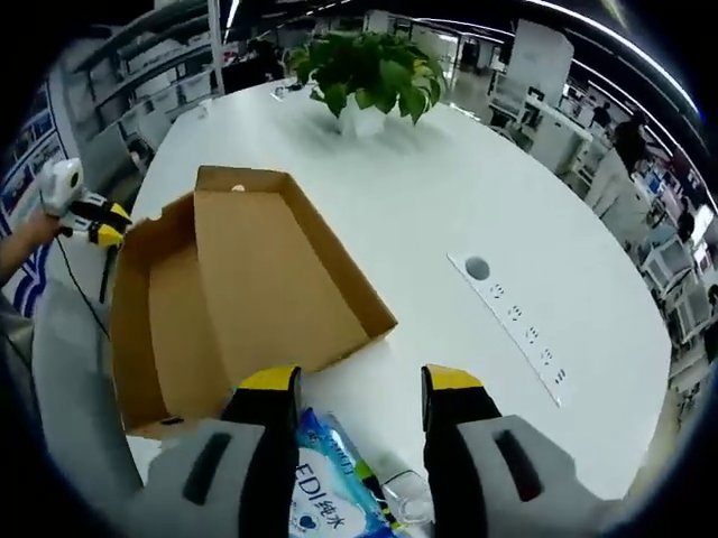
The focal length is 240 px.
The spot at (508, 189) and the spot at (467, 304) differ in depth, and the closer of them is the spot at (467, 304).
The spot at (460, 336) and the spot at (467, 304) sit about 47 mm from each other.
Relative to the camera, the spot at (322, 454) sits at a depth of 156 mm.
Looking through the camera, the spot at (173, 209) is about 266 mm away.
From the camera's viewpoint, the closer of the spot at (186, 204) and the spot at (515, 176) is the spot at (186, 204).
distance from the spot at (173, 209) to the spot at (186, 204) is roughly 24 mm
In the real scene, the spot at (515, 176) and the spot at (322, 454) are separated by 669 mm, point to point.
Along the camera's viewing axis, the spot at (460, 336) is 258 mm out.
